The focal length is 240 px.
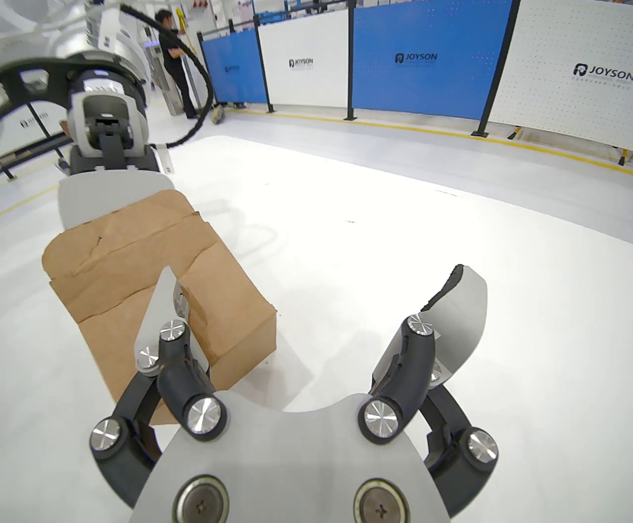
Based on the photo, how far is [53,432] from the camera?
0.167 metres

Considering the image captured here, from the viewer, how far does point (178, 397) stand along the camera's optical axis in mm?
65

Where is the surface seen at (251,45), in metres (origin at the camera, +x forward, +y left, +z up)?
(2.791, 0.572, 2.665)

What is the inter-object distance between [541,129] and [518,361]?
2835 mm

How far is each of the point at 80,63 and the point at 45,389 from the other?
26.5 centimetres

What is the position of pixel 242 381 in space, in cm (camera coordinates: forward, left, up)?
(18.0, 4.3, -9.3)

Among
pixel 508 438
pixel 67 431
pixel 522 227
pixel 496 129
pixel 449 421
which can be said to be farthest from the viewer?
pixel 496 129

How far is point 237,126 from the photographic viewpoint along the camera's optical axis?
3015 millimetres

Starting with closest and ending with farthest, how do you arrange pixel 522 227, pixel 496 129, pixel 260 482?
pixel 260 482 < pixel 522 227 < pixel 496 129

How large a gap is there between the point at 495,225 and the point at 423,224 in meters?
0.083

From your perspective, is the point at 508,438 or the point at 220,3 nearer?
the point at 508,438

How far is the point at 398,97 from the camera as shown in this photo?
2321 millimetres

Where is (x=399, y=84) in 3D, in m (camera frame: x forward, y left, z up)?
(2.238, -1.028, 1.761)

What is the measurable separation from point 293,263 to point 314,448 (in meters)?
0.211

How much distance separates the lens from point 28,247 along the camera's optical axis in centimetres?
36.1

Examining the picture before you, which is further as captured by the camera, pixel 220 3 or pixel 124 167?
pixel 220 3

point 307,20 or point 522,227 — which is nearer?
point 522,227

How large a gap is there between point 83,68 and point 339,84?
3.070m

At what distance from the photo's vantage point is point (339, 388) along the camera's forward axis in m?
0.167

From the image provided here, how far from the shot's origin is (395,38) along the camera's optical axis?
200.8 centimetres

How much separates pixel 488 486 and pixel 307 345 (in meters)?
0.139

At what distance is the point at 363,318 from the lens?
0.203 metres

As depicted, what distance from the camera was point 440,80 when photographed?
2.025m
